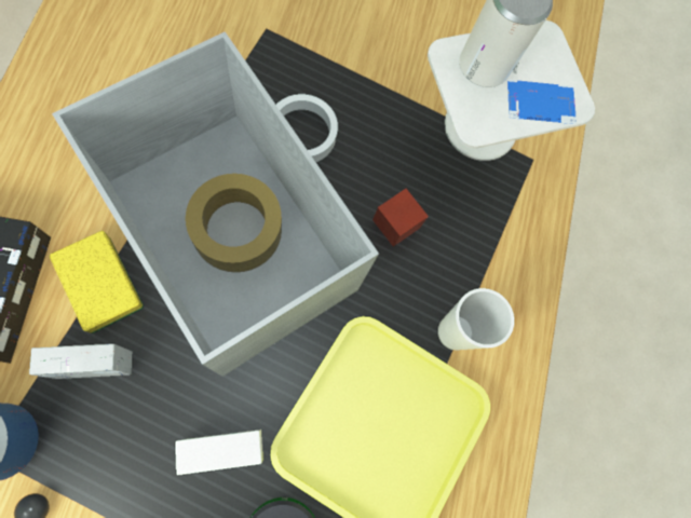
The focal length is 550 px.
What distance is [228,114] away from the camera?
2.460ft

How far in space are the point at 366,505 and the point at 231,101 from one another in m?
0.53

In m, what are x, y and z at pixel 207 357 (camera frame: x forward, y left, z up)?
(0.511, 0.127, -0.091)

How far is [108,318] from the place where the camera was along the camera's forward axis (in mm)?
652

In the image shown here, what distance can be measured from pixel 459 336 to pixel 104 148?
18.39 inches

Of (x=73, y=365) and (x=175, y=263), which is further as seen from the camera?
(x=175, y=263)

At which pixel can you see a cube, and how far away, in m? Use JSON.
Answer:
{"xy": [400, 217], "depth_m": 0.702}

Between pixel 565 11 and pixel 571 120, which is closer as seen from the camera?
pixel 571 120

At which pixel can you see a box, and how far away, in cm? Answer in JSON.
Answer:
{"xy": [80, 362], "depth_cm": 58.9}

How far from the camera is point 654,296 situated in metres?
1.57

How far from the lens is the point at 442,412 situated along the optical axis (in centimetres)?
68.4

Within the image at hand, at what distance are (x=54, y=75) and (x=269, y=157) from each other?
323mm

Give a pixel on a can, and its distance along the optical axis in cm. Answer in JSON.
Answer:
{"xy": [501, 39], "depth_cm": 59.6}

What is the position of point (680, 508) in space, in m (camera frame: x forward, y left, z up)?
(1.413, -0.857, -0.639)

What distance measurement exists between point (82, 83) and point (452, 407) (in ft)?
2.15

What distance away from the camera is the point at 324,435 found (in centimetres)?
66.3

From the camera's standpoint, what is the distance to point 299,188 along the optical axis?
67.3cm

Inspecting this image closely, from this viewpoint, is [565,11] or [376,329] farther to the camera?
[565,11]

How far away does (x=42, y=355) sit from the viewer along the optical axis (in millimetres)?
587

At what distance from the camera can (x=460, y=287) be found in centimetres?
73.4
